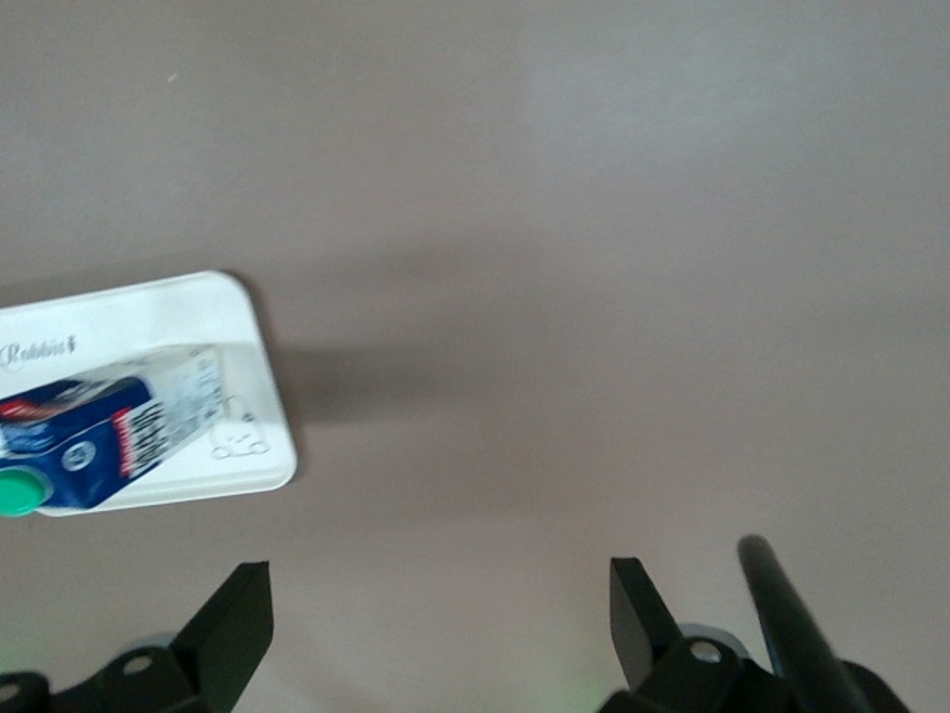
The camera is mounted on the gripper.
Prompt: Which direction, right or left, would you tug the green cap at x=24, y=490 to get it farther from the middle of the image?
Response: left

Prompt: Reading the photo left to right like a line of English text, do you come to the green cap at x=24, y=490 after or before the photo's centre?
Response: before

